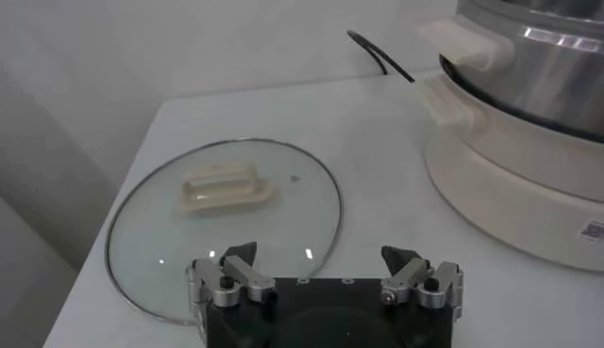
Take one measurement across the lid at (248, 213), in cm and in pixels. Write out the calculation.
True size: about 28.5 cm
Edges: (107, 270), (334, 180)
Apparent size = sqrt((334 - 107)^2 + (270 - 180)^2) = 244 px
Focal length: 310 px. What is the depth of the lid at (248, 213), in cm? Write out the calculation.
Depth = focal length * true size / apparent size = 310 * 28.5 / 244 = 36.2 cm
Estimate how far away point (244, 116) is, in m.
0.559
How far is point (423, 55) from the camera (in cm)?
63.6
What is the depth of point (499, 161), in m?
0.295
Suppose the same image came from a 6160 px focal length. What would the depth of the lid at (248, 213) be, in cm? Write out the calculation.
Depth = focal length * true size / apparent size = 6160 * 28.5 / 244 = 719.5 cm
